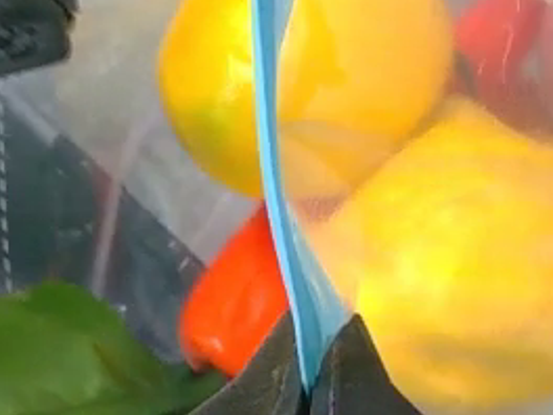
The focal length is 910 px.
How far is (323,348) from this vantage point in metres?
0.120

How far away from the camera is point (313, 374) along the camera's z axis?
4.41 inches

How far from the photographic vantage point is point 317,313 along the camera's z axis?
12.8cm

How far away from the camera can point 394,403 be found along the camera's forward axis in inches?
3.90

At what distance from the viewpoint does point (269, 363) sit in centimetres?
11.4

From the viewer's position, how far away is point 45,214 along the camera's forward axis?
0.490 metres
